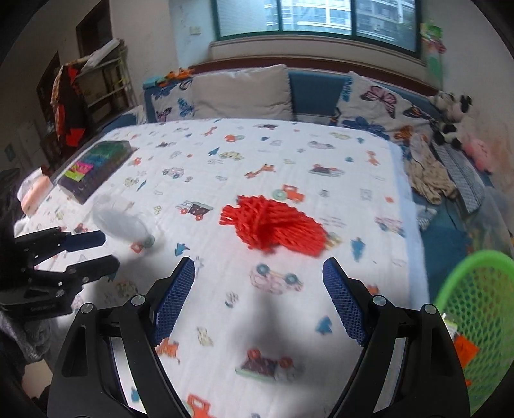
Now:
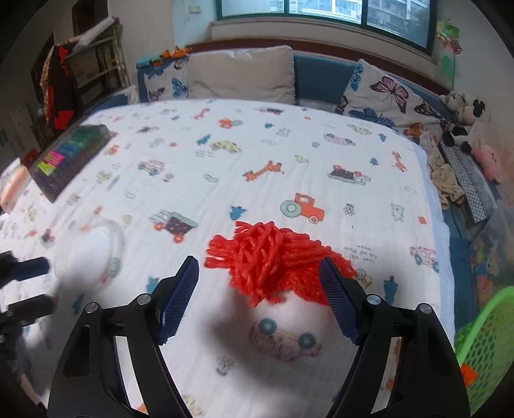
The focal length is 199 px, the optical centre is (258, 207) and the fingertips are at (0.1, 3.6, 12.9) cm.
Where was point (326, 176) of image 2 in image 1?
[307, 172]
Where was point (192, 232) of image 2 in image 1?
[209, 213]
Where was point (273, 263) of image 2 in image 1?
[263, 217]
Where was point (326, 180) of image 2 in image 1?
[307, 175]
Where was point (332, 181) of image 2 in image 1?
[312, 175]
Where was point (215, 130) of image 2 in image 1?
[222, 144]
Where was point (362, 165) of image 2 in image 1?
[339, 163]
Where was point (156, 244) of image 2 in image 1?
[182, 222]
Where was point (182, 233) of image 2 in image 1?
[202, 214]
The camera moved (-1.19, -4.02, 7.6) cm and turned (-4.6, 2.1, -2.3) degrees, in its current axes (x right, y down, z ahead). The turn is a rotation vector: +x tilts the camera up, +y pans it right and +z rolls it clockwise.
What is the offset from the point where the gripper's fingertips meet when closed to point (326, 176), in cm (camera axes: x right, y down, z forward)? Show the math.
In image 1: (307, 172)
Lens distortion: small
Without the rotation = (307, 172) rotated by (4.6, -2.1, 2.3) degrees = (302, 158)
Shift in x = 302 - 326 = -24 px
Pixels from centre = 302 - 258 = 44 px
Depth = (focal length × move right - pixels from centre × move ahead) / shift = (199 × (-1.19) - 44 × 7.6) / (-24) = (-236.81 - 334.4) / (-24) = -571.21 / (-24) = 23.8 cm
Right of the camera ≈ 8.5 cm
Down from the camera ≈ -3.9 cm
From the fingertips = (right, down, depth) - fingertips = (8.5, -3.9, 23.8) - (0.1, 3.6, 12.9) = (8.4, -7.5, 10.9) cm
Between the fingers? no
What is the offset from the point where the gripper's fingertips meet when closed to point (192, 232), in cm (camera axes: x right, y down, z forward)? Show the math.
In image 1: (209, 213)
Lens distortion: small
Without the rotation = (209, 213) rotated by (4.6, -2.1, 2.3) degrees = (201, 195)
Shift in y = 195 - 232 = -37 px
Pixels from centre = 195 - 207 = -12 px
Depth = (focal length × move down - pixels from centre × move ahead) / shift = (199 × (-4.02) - (-12) × 7.6) / (-37) = (-799.98 - (-91.2)) / (-37) = -708.78 / (-37) = 19.2 cm
Right of the camera ≈ -6.7 cm
Down from the camera ≈ 2.5 cm
From the fingertips = (right, down, depth) - fingertips = (-6.7, 2.5, 19.2) - (0.1, 3.6, 12.9) = (-6.8, -1.1, 6.3) cm
Between the fingers? no
